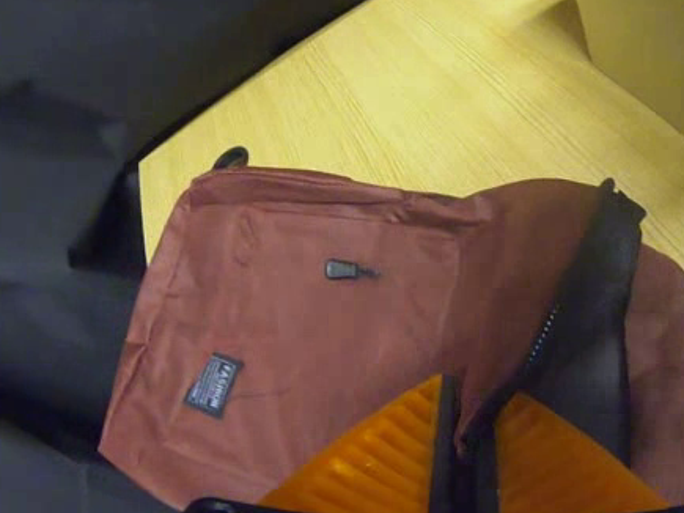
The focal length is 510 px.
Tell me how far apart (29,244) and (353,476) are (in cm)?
57.3

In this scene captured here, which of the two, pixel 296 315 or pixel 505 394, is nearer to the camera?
pixel 505 394

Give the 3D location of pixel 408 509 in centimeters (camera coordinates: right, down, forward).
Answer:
(1.0, 5.7, 8.8)

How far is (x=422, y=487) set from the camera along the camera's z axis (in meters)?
0.095

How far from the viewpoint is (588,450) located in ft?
0.326

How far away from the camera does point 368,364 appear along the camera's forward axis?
0.316 meters

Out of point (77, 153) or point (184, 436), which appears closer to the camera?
point (184, 436)

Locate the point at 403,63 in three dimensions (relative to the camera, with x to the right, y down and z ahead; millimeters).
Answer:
(60, -235, 502)

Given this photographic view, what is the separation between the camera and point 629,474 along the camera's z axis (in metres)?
0.087

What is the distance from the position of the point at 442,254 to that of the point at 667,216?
17.3cm

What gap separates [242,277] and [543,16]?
413 mm

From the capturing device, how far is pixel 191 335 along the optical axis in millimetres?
379

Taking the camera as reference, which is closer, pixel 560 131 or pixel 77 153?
pixel 560 131

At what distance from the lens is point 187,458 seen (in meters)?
0.326

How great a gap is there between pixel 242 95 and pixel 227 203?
281mm

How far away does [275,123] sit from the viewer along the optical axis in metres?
0.561

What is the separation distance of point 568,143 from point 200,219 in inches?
12.47

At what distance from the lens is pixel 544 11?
0.435 meters

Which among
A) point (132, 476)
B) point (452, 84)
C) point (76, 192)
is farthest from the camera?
point (76, 192)

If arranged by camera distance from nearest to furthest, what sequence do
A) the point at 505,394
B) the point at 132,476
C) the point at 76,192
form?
the point at 505,394 → the point at 132,476 → the point at 76,192

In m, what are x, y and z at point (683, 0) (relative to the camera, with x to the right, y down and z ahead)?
(0.183, -0.158, 0.195)

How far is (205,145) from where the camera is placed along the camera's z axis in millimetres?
615

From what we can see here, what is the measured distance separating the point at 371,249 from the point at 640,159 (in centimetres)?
22.6
